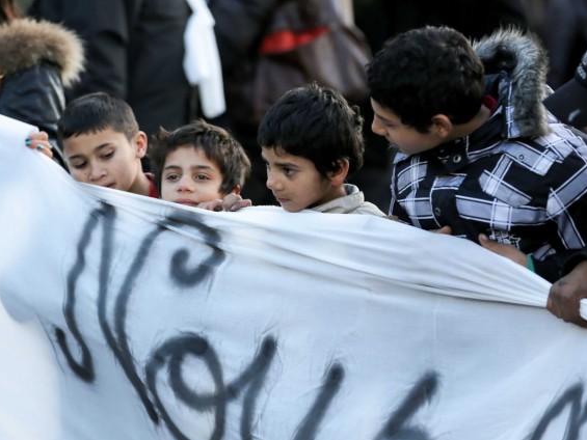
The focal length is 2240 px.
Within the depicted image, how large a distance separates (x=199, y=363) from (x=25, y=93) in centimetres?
190

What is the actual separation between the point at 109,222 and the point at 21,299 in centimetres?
37

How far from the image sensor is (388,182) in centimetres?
1110

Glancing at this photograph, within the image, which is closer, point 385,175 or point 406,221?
point 406,221

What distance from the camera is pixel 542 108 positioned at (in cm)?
560

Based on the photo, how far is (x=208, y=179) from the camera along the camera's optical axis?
266 inches

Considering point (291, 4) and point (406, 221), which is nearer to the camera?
point (406, 221)

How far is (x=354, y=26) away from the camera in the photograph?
1096 centimetres

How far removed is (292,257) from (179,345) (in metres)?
0.42

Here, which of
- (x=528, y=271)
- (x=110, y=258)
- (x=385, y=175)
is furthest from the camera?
(x=385, y=175)

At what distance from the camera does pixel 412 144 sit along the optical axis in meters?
5.78

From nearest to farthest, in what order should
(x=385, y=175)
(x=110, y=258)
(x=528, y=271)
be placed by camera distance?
(x=528, y=271), (x=110, y=258), (x=385, y=175)

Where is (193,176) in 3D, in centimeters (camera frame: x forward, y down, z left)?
(673, -13, 30)

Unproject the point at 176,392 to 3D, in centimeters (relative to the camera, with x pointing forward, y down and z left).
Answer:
(598, 46, 31)

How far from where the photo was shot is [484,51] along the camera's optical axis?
5.98 metres

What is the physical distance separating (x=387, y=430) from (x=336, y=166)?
2.75 feet

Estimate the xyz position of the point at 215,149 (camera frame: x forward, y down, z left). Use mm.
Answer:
(6762, -212, 235)

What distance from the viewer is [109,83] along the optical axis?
354 inches

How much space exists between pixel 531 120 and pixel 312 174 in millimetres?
720

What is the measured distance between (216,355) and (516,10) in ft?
18.0

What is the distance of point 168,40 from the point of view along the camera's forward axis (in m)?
9.18

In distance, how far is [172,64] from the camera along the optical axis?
9.22 meters

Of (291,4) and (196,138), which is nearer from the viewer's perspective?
(196,138)
